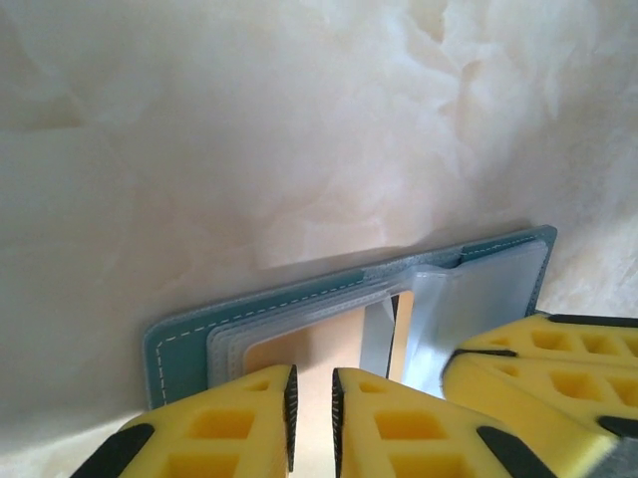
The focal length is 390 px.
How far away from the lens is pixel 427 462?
58 mm

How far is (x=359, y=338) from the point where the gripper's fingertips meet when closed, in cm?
2.1

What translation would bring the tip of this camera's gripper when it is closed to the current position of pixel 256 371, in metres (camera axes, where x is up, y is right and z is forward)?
(0.006, -0.013, -0.009)

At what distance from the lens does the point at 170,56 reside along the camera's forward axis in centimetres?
6.8

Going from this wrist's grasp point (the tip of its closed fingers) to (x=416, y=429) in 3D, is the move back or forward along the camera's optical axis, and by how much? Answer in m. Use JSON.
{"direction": "back", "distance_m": 0.023}

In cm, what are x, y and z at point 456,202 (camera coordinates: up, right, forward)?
(1.3, 4.6, 12.6)

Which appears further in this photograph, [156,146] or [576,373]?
[576,373]

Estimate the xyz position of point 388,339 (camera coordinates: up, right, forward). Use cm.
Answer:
(-2.9, 2.3, 11.6)

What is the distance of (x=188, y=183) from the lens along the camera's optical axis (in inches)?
3.06

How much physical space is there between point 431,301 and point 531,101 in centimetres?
7.5

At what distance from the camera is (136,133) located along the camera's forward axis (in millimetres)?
69

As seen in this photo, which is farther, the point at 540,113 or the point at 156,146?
the point at 540,113

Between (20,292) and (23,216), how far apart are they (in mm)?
14

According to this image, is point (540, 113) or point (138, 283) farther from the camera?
point (540, 113)

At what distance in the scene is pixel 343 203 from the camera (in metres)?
0.101

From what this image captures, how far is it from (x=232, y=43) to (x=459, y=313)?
4.30 inches

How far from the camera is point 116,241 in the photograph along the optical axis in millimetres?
74

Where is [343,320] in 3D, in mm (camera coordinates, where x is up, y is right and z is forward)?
(-21, 8, 104)

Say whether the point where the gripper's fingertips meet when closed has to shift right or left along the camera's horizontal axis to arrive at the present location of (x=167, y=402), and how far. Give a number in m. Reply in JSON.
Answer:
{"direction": "left", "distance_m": 0.033}

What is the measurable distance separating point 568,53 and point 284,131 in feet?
0.365

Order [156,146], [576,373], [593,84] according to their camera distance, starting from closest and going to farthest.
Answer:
[156,146] → [576,373] → [593,84]

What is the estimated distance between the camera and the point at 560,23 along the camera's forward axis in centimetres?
12.4

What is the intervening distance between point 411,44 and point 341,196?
41mm

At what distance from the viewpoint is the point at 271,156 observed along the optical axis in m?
0.085

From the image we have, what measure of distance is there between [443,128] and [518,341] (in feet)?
0.217

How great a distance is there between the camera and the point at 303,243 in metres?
0.098

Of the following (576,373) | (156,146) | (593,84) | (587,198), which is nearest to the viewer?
(156,146)
